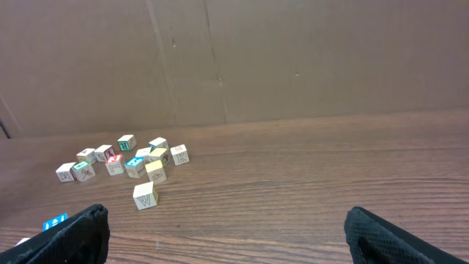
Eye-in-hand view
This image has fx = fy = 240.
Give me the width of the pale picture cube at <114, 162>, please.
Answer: 37 mm.
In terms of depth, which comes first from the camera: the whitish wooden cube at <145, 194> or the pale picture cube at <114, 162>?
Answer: The whitish wooden cube.
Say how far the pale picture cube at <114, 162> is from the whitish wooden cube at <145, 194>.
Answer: 160 mm.
